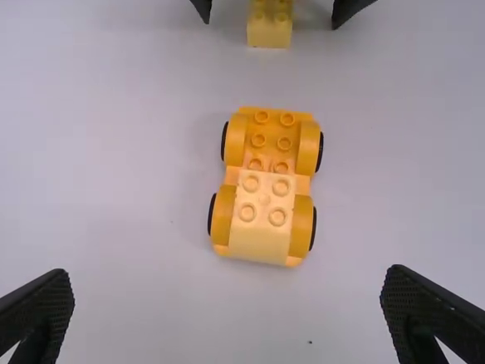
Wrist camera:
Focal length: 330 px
Would the gripper still be short of the pale yellow block at x=262, y=216 after advancing 10cm in the direction it points? no
Is the gripper to the left of the pale yellow block at x=262, y=216 in the image? yes
